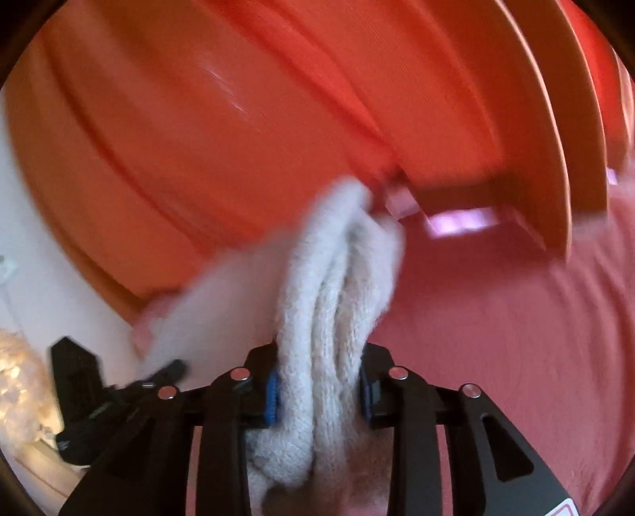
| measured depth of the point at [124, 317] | 21.6 in |
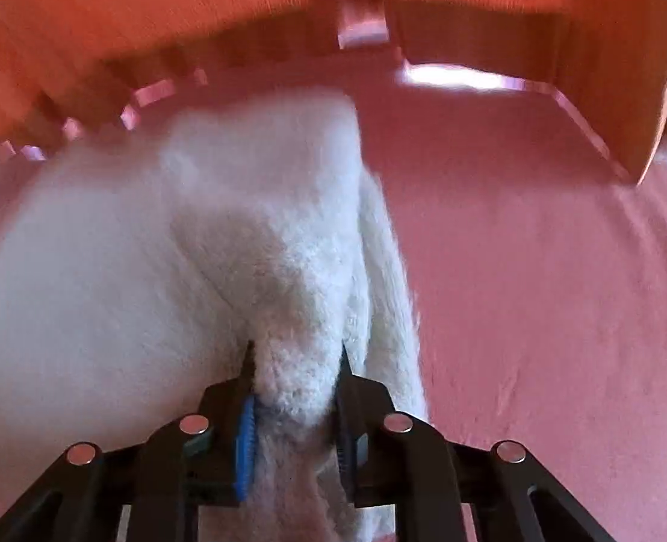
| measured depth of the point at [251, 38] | 11.0 in |
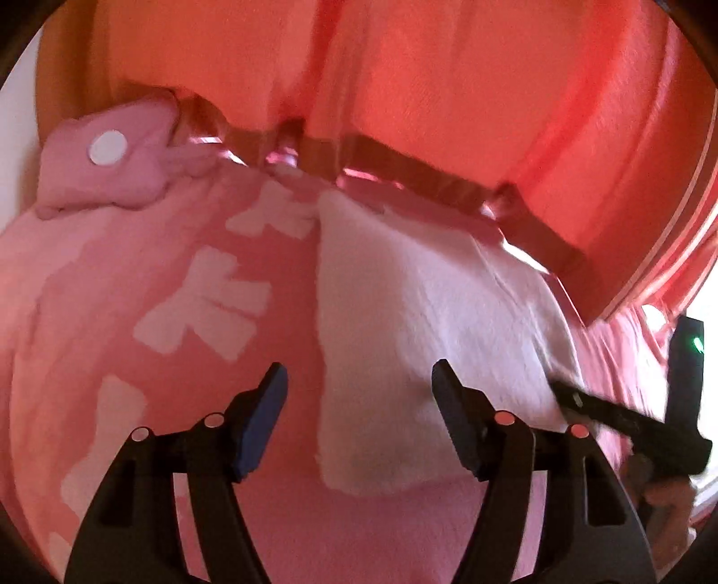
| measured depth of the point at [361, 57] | 8.4 in |
